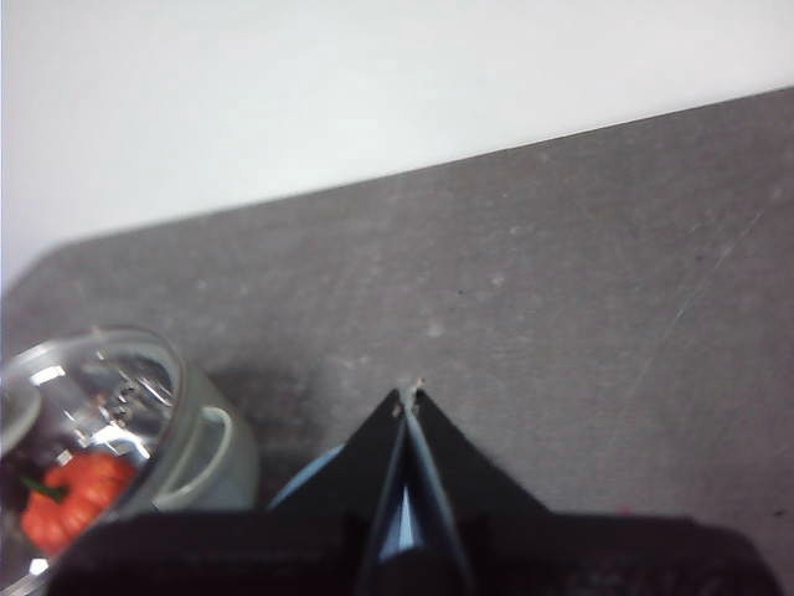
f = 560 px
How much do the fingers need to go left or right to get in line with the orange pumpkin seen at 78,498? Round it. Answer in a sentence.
Seen from the wrist camera, the orange pumpkin seen at 78,498 is offset from the fingertips by 22 cm to the left.
